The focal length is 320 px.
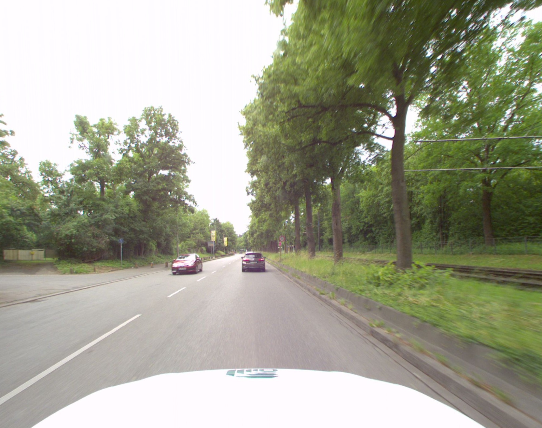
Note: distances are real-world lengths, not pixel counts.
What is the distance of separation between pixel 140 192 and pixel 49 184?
9.20 meters

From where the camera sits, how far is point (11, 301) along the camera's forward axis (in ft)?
33.2

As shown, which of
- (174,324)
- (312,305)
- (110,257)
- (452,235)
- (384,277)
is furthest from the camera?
(452,235)

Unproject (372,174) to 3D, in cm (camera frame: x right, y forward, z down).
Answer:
(435, 1436, -164)

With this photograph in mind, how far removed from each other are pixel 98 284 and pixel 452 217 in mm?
29541

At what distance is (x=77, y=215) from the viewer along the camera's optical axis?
88.0 ft

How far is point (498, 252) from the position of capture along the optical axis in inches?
950

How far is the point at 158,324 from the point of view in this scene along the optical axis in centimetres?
634

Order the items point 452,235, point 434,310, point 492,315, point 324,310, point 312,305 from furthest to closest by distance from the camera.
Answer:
point 452,235
point 312,305
point 324,310
point 434,310
point 492,315

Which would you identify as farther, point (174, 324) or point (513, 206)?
point (513, 206)

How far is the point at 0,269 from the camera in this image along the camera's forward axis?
2210cm

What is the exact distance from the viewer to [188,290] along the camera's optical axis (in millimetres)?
11959

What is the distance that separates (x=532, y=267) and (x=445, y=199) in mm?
14690

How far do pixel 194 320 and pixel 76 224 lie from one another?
940 inches

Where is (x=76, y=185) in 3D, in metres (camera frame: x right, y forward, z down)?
(-21.84, 34.39, -3.12)

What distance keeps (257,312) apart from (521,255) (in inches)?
849

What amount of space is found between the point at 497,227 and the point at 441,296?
2948cm

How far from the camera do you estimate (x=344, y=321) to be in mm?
6732

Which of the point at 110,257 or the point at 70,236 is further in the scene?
the point at 110,257

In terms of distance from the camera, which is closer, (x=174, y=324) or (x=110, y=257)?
(x=174, y=324)

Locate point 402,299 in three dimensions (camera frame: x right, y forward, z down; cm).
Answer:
(278, 682, 183)

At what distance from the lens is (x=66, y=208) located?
26749mm

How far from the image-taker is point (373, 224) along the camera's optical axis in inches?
1930
